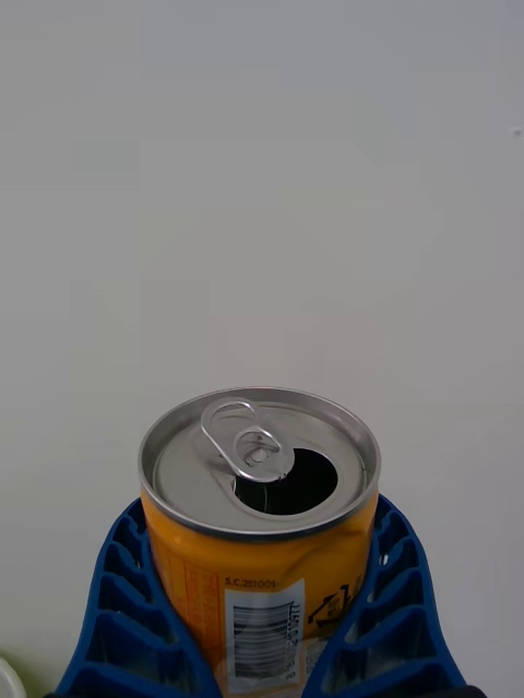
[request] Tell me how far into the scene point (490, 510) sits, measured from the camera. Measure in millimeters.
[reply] around 246mm
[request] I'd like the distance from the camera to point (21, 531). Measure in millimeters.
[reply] around 270mm
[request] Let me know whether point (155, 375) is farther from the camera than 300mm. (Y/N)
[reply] N
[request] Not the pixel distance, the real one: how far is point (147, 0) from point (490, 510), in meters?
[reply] around 0.340m
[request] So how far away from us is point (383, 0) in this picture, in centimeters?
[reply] around 21.8cm
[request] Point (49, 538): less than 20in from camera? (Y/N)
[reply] Y
